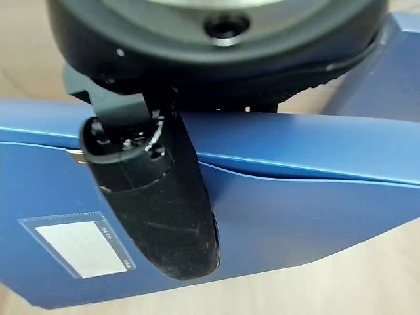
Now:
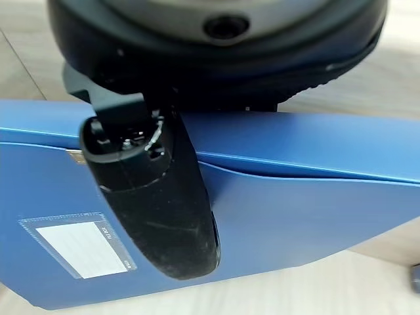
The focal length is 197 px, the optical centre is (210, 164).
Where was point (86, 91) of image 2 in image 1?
on the gripper
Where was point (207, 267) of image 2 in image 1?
on the gripper
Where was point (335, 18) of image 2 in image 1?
on the gripper
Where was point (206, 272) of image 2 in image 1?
on the gripper
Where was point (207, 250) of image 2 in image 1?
on the gripper
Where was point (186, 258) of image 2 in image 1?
on the gripper
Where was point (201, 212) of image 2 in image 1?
on the gripper
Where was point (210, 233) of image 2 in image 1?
on the gripper
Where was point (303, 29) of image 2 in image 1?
on the gripper
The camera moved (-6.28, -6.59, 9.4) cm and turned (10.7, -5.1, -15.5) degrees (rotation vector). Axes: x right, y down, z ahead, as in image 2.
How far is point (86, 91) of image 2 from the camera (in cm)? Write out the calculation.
In image 1: it moves with the camera, so can't triangulate
Depth by eye: about 5.2 cm
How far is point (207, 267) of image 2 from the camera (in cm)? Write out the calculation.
In image 1: it moves with the camera, so can't triangulate
Depth by eye: about 8.4 cm
